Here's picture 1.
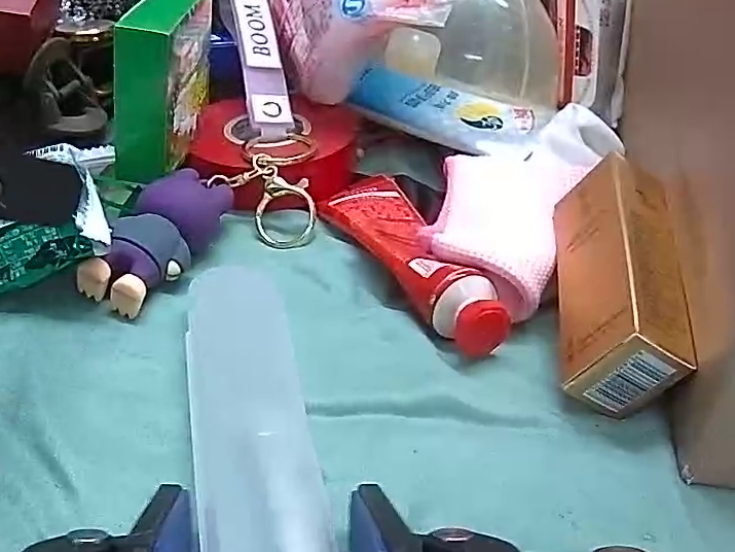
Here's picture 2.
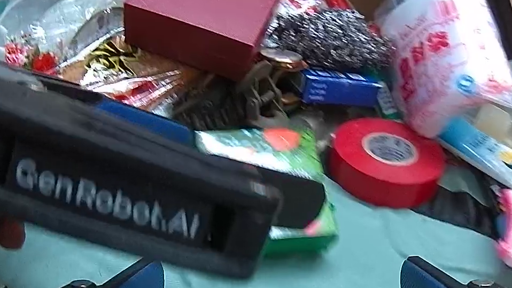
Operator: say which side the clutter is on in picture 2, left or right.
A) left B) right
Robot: B
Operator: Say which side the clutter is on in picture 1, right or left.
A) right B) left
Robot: B
